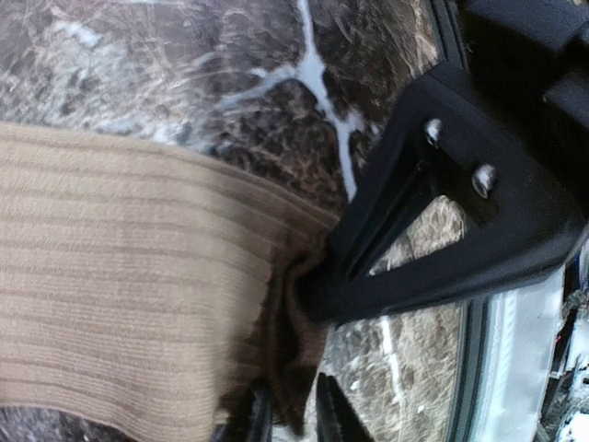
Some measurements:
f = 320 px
I'd like to know which is nearer the camera: point (123, 301) or point (495, 312).
point (123, 301)
which of point (45, 35) and point (342, 180) does the camera see from farther away
point (342, 180)
Camera-to-point (32, 111) range (centimetres)? Number only.
6.1
depth of point (328, 274)
In centimetres, please. Number only.
9.5
